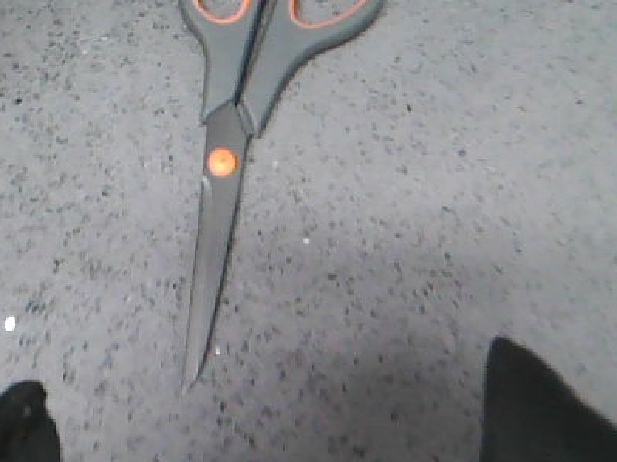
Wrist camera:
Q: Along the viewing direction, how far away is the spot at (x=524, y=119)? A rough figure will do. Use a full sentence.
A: The distance between the lens and the spot at (x=524, y=119) is 12 in.
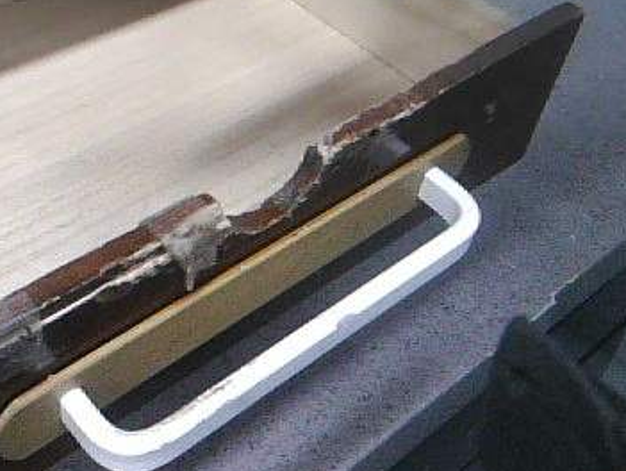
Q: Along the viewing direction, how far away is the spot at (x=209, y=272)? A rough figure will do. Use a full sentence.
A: The distance between the lens and the spot at (x=209, y=272) is 10 in.
